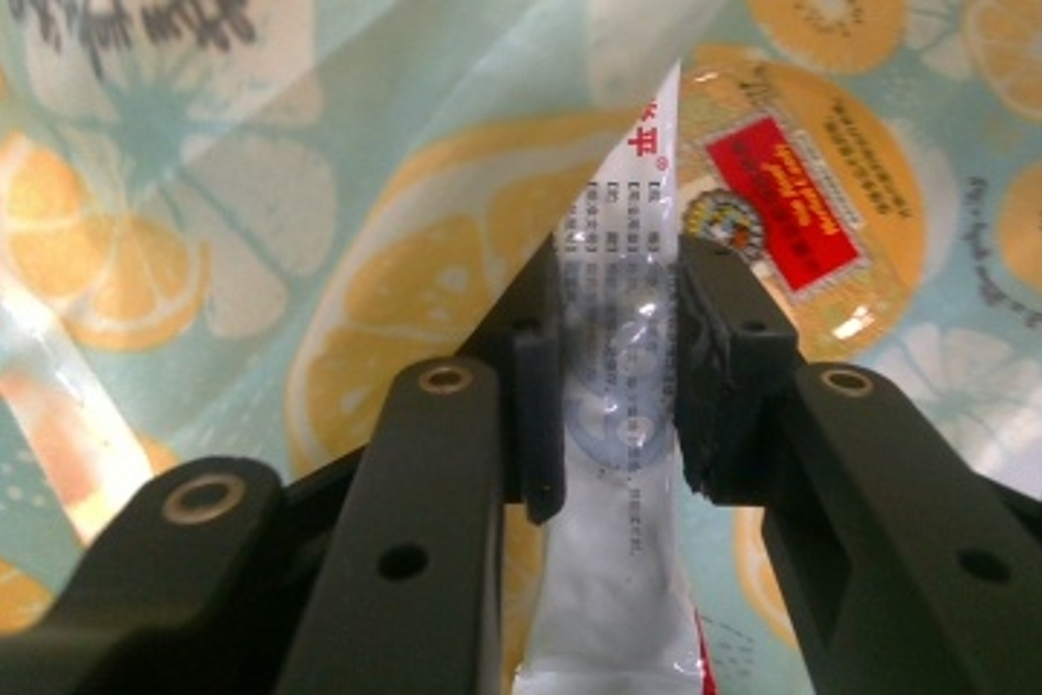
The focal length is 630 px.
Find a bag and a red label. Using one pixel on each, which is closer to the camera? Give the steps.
Bag: pixel (620, 366), depth ≈ 9.4 cm
Red label: pixel (800, 204), depth ≈ 13.3 cm
Comparison: 9.4 < 13.3
Closer: bag
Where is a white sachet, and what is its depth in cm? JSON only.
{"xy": [615, 580], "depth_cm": 9.8}
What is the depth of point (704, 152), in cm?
13.3
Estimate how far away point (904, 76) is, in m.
0.170
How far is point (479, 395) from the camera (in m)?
0.073
